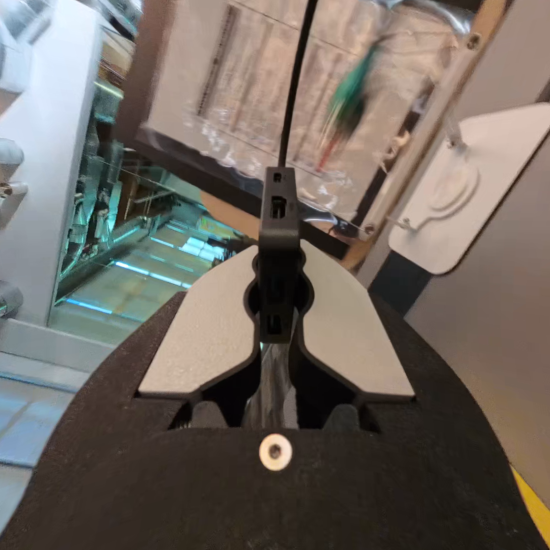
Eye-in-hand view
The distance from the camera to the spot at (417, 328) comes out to 14.6 inches.
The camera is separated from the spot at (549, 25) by 12.7 inches.
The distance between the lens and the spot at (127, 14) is 91.5 inches.
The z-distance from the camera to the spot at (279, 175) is 4.5 inches.
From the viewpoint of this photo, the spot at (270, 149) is 12.5 inches away.
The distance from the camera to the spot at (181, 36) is 11.8 inches.
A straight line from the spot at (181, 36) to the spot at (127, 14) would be 124.0 inches long.
